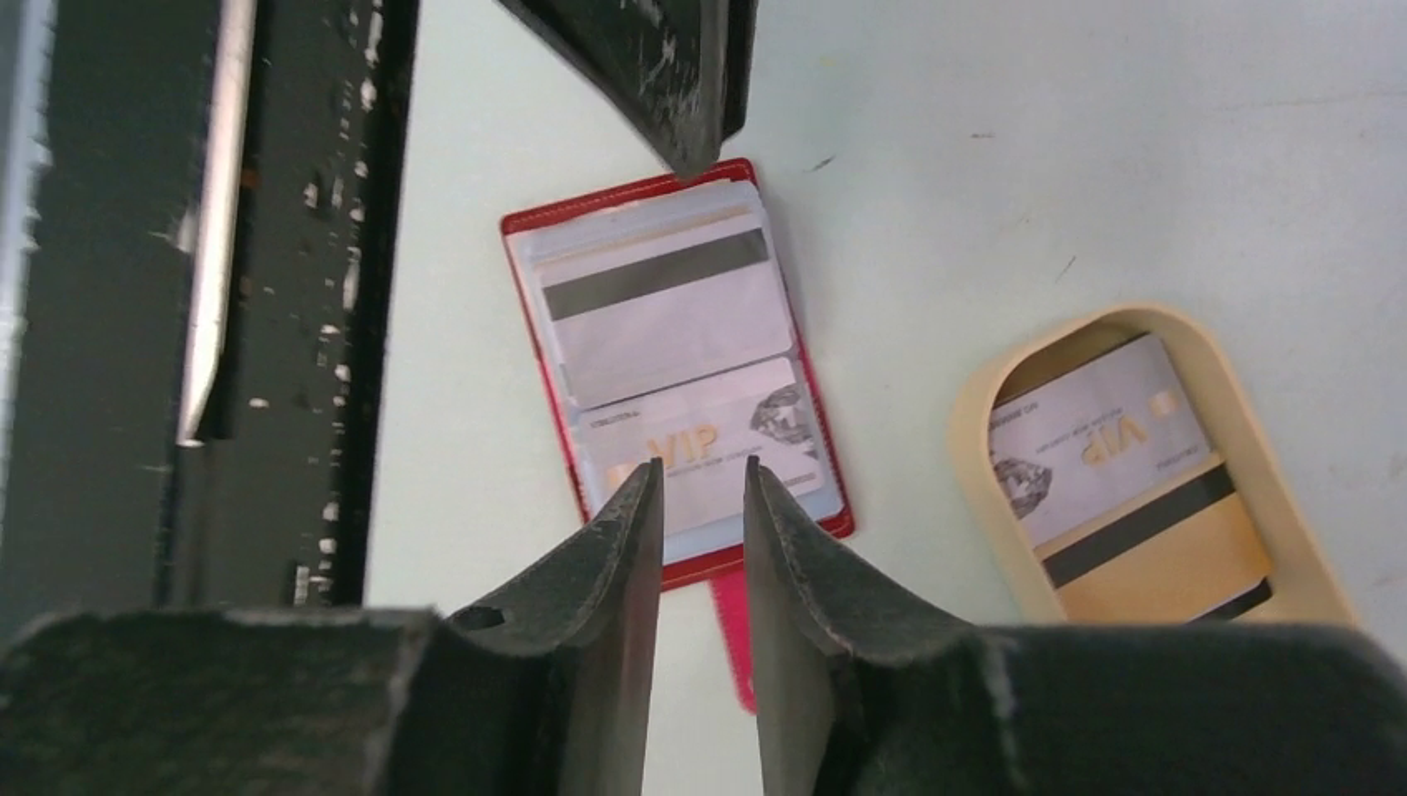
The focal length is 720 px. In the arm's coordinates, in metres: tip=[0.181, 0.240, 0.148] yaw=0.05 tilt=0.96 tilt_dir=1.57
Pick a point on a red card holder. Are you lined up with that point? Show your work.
Red card holder: at (555, 214)
Where the gripper would land if lowered straight down: (676, 462)
Offset right in the image ≈ -0.048 m
Offset up in the image ≈ 0.098 m
Image right, in the arm's axes = (cos(yaw), sin(yaw)) = (cos(0.05), sin(0.05)) = (0.999, 0.050)
Image up, in the arm's axes = (-sin(yaw), cos(yaw)) = (-0.050, 0.999)
Move = offset right * image right + offset up * image up = -0.048 * (0.999, 0.050) + 0.098 * (-0.050, 0.999) = (-0.053, 0.096) m
Goal = tip + move = (0.181, 0.240) + (-0.053, 0.096) = (0.128, 0.336) m
Length of the move = sqrt((-0.053)^2 + 0.096^2) = 0.110 m
Lined up (within 0.02 m)? 0.110 >= 0.02, so no
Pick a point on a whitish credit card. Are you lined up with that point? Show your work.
Whitish credit card: at (725, 418)
Where the gripper would land if lowered straight down: (676, 462)
Offset right in the image ≈ 0.019 m
Offset up in the image ≈ 0.017 m
Image right, in the arm's axes = (cos(yaw), sin(yaw)) = (cos(0.05), sin(0.05)) = (0.999, 0.050)
Image up, in the arm's axes = (-sin(yaw), cos(yaw)) = (-0.050, 0.999)
Move = offset right * image right + offset up * image up = 0.019 * (0.999, 0.050) + 0.017 * (-0.050, 0.999) = (0.018, 0.018) m
Goal = tip + move = (0.181, 0.240) + (0.018, 0.018) = (0.199, 0.258) m
Length of the move = sqrt(0.018^2 + 0.018^2) = 0.025 m
Lined up (within 0.02 m)? 0.025 >= 0.02, so no
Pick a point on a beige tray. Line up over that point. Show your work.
Beige tray: at (1306, 601)
Where the gripper would land if lowered straight down: (676, 462)
Offset right in the image ≈ 0.241 m
Offset up in the image ≈ -0.052 m
Image right, in the arm's axes = (cos(yaw), sin(yaw)) = (cos(0.05), sin(0.05)) = (0.999, 0.050)
Image up, in the arm's axes = (-sin(yaw), cos(yaw)) = (-0.050, 0.999)
Move = offset right * image right + offset up * image up = 0.241 * (0.999, 0.050) + (-0.052) * (-0.050, 0.999) = (0.243, -0.040) m
Goal = tip + move = (0.181, 0.240) + (0.243, -0.040) = (0.424, 0.200) m
Length of the move = sqrt(0.243^2 + (-0.040)^2) = 0.246 m
Lined up to begin with (within 0.02 m)? 0.246 >= 0.02, so no
